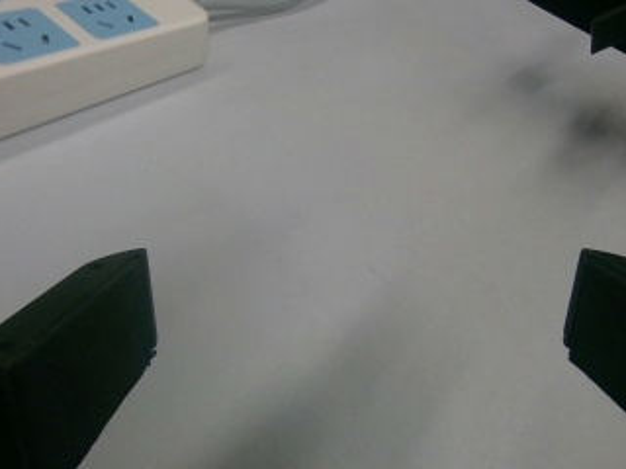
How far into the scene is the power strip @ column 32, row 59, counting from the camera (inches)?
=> 6.7 in
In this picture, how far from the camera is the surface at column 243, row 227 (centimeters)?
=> 18.4 cm
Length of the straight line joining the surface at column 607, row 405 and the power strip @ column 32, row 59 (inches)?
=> 11.0 in
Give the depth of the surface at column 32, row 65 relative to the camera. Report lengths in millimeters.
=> 170 mm
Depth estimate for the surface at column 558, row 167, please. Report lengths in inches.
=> 11.2 in
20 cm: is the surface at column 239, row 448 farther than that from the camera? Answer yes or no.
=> no
